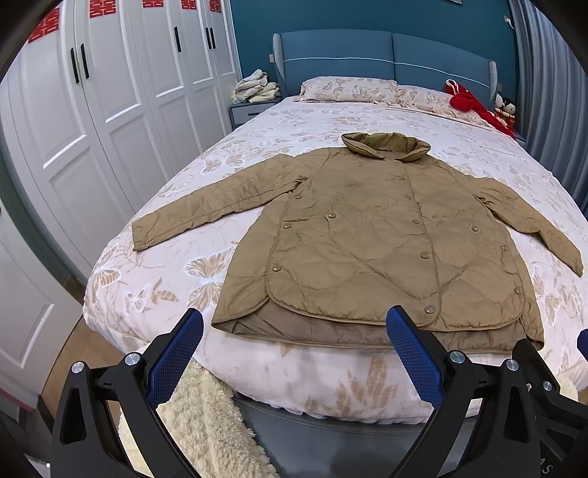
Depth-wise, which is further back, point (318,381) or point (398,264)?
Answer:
point (398,264)
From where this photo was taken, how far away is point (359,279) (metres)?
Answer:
0.267
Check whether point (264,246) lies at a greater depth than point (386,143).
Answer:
no
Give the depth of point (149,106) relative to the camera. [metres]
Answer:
0.913
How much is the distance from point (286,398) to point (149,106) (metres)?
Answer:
1.452
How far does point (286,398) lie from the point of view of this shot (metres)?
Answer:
0.225
